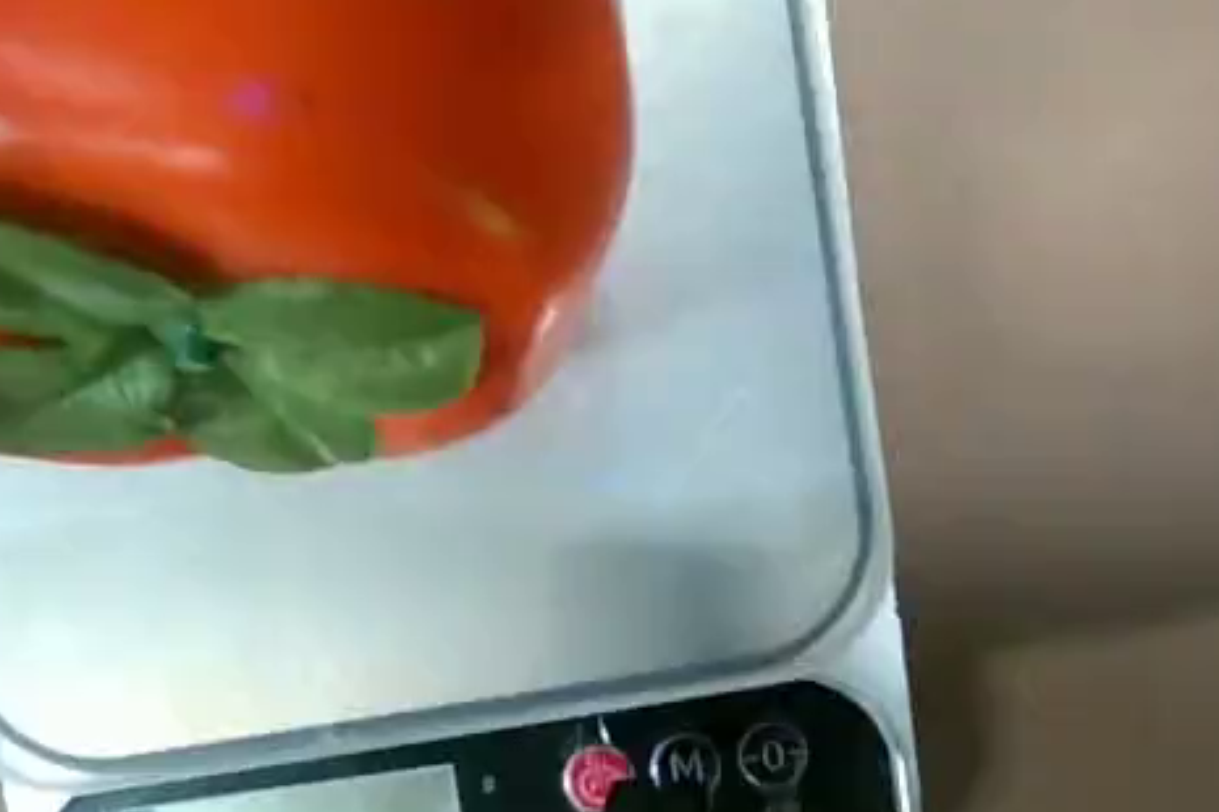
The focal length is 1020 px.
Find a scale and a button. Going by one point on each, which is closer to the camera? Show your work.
Scale: pixel (271, 708), depth ≈ 15.2 cm
Button: pixel (772, 753), depth ≈ 17.3 cm
Compare the depths: 15.2 < 17.3
Closer: scale
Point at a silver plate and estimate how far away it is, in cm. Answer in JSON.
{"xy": [667, 533], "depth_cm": 15.6}
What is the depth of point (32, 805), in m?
0.165
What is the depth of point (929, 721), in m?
0.191
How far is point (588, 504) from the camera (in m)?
0.155
